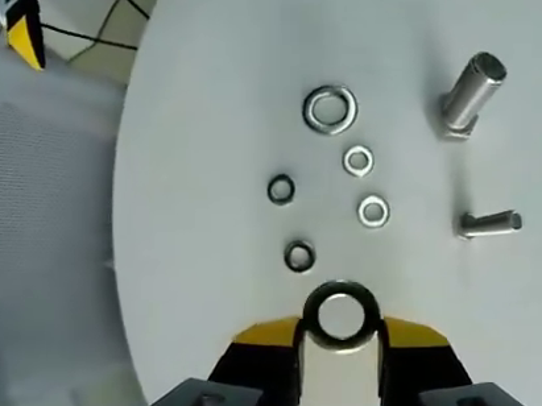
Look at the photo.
What's the z-distance of the large upright bolt at [472, 94] from the camera, in millimetres?
106 mm
What's the z-distance of the small upright bolt at [488, 223] from the camera, in millimetres?
105 mm
What's the z-distance of the large washer at [342, 288] from the camera, in millimetres?
121 mm
What's the z-distance of the spot at [332, 4] from the camera, in millimetres?
189 mm
